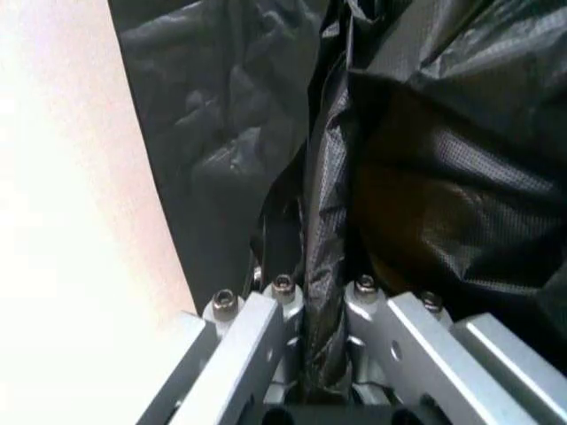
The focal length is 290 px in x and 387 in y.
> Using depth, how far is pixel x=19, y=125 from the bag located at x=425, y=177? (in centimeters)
Somewhere around 26.8 cm.
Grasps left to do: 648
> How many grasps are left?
There are 648 grasps left to do.
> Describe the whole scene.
Silver gripper fingers with bolts reach up from the bottom of the view, on either side of a bunched fold of black plastic. The shiny, wrinkled plastic fills most of the middle and right. A bright, pale surface takes up the left side.
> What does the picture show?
A metal robot gripper is positioned around a fold of crinkled black plastic.
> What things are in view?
Black plastic, gripper fingers, a pale surface.
